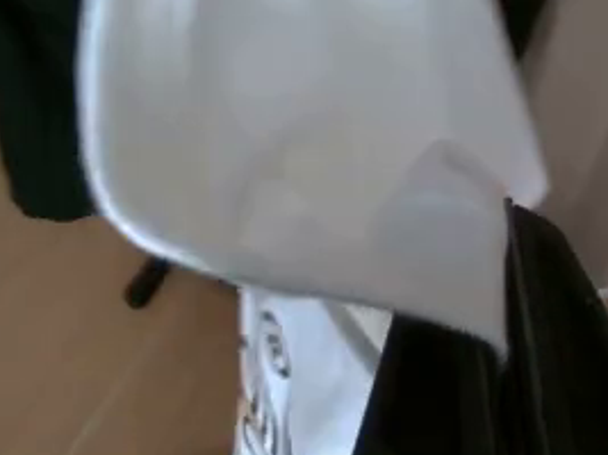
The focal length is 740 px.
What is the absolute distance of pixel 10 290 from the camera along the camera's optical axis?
57.44 inches

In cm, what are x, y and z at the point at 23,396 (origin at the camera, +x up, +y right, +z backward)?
(-29.6, -47.4, -137.5)

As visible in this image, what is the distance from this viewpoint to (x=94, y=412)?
1353mm

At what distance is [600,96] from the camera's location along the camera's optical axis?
3.160 feet

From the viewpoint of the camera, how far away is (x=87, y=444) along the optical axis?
1329mm

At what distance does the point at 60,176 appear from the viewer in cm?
70.5

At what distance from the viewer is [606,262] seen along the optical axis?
119.2 centimetres

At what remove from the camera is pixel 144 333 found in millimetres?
1409

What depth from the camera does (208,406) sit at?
4.407 ft

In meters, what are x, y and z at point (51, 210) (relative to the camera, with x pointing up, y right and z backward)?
(0.014, -0.223, -0.725)

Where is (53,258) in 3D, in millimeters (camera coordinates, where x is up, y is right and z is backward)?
(-60, -452, -1479)

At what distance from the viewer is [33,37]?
0.629m
